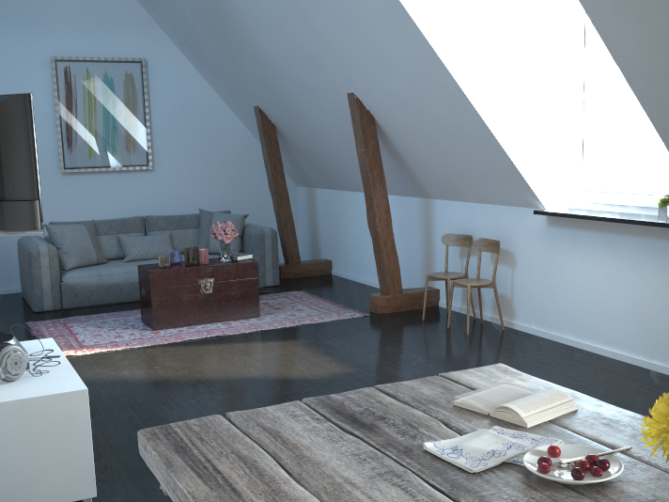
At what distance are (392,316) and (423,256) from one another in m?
0.81

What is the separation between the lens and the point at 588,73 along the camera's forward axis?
10.0m

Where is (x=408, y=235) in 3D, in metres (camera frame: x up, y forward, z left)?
(0.14, 7.80, -0.69)

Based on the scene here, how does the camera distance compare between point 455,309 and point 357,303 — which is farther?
point 357,303

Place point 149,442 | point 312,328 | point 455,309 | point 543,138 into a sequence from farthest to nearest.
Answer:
1. point 455,309
2. point 312,328
3. point 543,138
4. point 149,442

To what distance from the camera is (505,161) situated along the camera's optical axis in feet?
19.3

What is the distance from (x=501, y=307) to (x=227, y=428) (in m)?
4.77

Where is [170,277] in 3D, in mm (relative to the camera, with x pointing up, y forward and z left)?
(-219, 6802, 1328)

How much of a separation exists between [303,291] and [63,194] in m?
2.82

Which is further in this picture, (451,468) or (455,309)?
(455,309)

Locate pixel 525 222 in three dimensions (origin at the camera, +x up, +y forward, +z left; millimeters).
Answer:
(215, 6216, -1435)

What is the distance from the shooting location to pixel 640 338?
207 inches

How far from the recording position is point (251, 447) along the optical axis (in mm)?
1934

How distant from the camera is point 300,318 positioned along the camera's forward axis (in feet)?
23.1

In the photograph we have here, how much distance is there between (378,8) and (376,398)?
3861 millimetres

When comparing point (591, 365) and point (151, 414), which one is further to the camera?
point (591, 365)

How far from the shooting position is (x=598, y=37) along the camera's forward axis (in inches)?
389

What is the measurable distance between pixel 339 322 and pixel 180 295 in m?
1.32

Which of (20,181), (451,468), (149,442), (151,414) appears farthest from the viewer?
(151,414)

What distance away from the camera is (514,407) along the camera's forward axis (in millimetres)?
2032

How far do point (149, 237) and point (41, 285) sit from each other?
1268 millimetres

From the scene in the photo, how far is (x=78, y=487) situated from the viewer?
346 centimetres

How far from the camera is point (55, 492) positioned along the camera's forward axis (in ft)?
11.2
